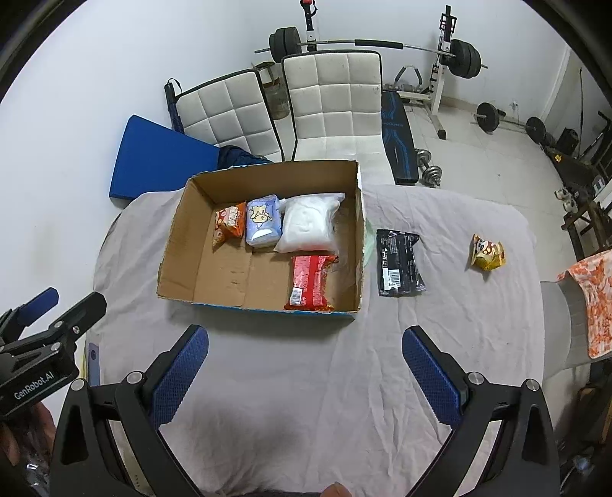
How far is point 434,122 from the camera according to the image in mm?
1522

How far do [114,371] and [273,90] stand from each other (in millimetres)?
2095

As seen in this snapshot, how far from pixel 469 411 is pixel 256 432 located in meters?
0.412

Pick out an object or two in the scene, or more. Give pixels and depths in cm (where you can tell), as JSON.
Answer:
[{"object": "blue packet", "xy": [262, 224], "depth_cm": 45.5}, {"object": "white bag", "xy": [308, 226], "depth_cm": 40.3}, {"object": "barbell rack", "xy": [440, 57]}, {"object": "open cardboard box", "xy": [179, 245], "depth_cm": 41.8}, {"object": "orange snack bag", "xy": [230, 226], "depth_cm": 43.6}, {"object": "red packet", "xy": [309, 283], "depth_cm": 39.1}]

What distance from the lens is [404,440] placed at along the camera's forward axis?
0.962 feet

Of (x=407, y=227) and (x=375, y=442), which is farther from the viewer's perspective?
(x=407, y=227)

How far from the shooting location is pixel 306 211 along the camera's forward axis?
40.9cm

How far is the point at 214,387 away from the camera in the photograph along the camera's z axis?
0.377 metres

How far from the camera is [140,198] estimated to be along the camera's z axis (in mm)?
563

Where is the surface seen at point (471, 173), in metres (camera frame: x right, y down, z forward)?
(1.213, -0.629, 1.311)

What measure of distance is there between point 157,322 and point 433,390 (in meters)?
0.540

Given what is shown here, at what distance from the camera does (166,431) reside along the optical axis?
0.339m

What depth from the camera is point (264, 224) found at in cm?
45.5

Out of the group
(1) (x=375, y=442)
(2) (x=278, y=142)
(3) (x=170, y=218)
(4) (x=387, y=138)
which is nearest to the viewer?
(1) (x=375, y=442)

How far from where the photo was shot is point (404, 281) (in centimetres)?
39.7

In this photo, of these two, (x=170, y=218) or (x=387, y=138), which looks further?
(x=387, y=138)

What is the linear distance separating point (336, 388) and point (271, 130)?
97.5cm

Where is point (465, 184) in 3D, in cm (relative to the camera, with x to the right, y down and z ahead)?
(110.6, -52.2, 128.4)
